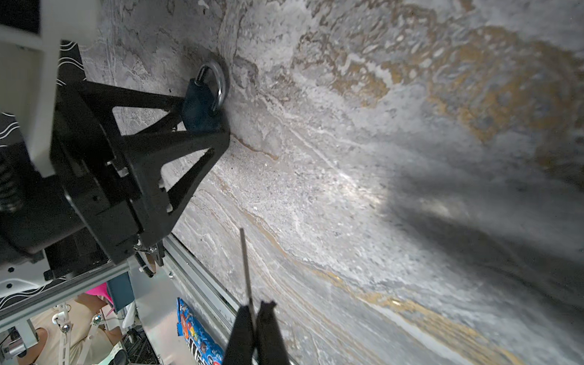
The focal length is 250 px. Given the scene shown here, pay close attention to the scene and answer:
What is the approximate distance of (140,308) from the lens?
712mm

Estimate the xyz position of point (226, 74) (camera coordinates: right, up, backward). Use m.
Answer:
(-0.046, 0.070, -0.164)

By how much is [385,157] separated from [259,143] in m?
0.079

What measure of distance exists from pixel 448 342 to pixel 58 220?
0.635ft

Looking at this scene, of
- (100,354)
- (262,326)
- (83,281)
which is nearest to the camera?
(262,326)

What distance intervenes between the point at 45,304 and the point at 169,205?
728mm

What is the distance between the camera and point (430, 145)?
0.325ft

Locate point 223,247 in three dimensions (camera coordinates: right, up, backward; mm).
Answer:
(-69, -60, -237)

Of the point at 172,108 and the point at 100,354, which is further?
the point at 100,354

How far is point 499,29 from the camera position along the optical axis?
0.080 meters

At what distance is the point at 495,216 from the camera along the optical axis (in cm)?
9.3

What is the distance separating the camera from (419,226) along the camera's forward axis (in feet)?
0.360

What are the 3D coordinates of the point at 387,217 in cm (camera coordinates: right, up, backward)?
(4.1, -1.4, -11.8)

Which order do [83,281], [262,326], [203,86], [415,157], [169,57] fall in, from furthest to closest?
[83,281]
[169,57]
[203,86]
[415,157]
[262,326]

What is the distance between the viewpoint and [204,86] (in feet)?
0.584

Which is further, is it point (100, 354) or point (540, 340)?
point (100, 354)

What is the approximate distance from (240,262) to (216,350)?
14.1 cm

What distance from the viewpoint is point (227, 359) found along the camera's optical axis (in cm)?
6.7

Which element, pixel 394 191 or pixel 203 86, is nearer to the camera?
pixel 394 191

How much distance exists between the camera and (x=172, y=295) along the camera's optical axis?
0.398 metres

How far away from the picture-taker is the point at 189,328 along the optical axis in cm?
31.6

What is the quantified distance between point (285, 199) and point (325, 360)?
0.106 m

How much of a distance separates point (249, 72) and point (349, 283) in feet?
0.422
